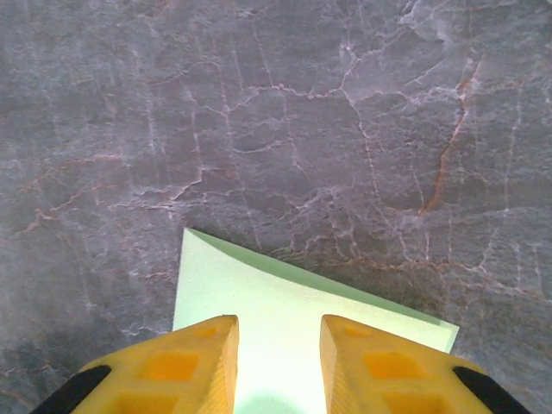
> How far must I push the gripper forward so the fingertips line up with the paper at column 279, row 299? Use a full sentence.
The fingertips would come level with the paper at column 279, row 299 after a forward move of 23 mm.
